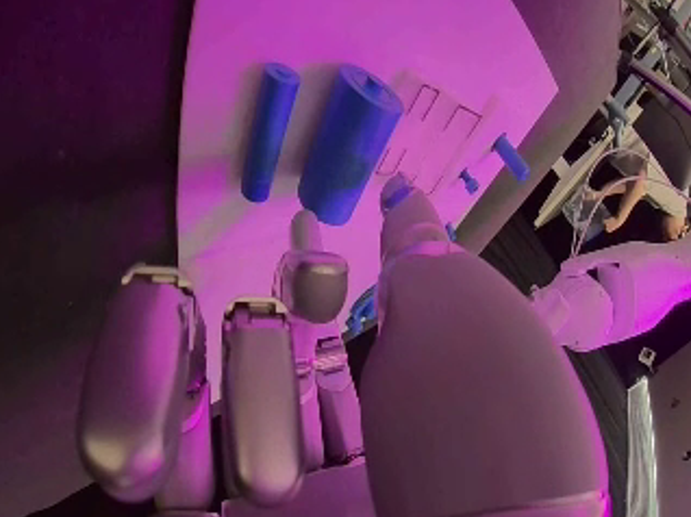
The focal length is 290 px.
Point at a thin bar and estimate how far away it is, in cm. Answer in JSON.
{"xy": [268, 133], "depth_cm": 10.5}
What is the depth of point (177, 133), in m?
0.095
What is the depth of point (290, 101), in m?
0.100
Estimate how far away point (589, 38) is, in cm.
24.3
